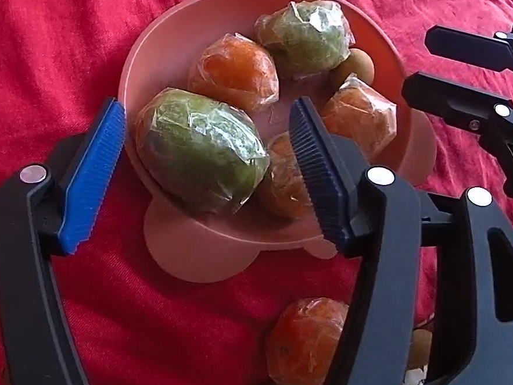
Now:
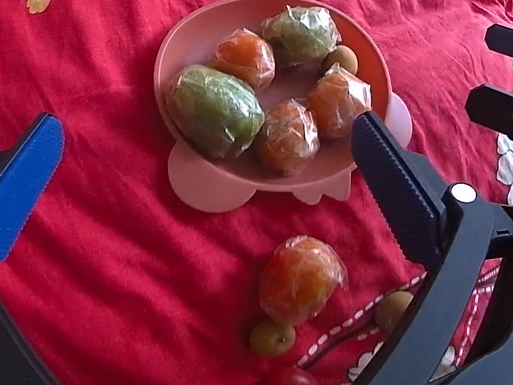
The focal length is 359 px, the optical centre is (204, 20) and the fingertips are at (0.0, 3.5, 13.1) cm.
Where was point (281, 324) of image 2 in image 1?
out of view
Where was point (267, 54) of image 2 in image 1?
[269, 70]
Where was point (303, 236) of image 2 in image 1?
[318, 298]
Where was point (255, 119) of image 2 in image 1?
[258, 166]
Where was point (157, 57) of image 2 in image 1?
[122, 75]
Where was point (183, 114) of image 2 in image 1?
[161, 164]
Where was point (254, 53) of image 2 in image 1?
[253, 71]
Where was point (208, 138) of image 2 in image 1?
[197, 194]
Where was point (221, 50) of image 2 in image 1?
[208, 67]
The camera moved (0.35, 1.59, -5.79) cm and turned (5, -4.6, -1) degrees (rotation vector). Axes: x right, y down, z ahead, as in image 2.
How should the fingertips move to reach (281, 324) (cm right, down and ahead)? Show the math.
In image 1: out of view, so can't triangulate
Depth ≈ 12.8 cm
Right of the camera ≈ 3.8 cm
Down from the camera ≈ 15.2 cm
Offset = (right, down, depth) − fingertips = (3.8, 15.2, 12.8) − (0.0, 3.5, 13.1) = (3.8, 11.7, -0.3) cm
Is that point where the fingertips would close? no
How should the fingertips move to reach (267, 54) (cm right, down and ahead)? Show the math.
In image 1: (269, 70)
Lens distortion: small
With the camera's turn undone = (269, 70) rotated by (-5, 4.6, 1) degrees = (299, 105)
Disparity in y = 105 − 54 = 51 px
Pixels from centre = 105 − 20 = 85 px
Depth = (focal length × move down − pixels from centre × move ahead) ÷ disparity = (359 × 1.59 − 85 × (-5.79)) ÷ 51 = (570.81 − (-492.15)) ÷ 51 = 1062.96 ÷ 51 = 20.8 cm
Right of the camera = (x − centre x) × depth ÷ focal length = (267 − 204) × 20.8 ÷ 359 = 3.7 cm
Down from the camera = (y − centre y) × depth ÷ focal length = (54 − 20) × 20.8 ÷ 359 = 2.0 cm
Offset = (right, down, depth) − fingertips = (3.7, 2.0, 20.8) − (0.0, 3.5, 13.1) = (3.7, -1.5, 7.7) cm
Is that point where the fingertips would close? no
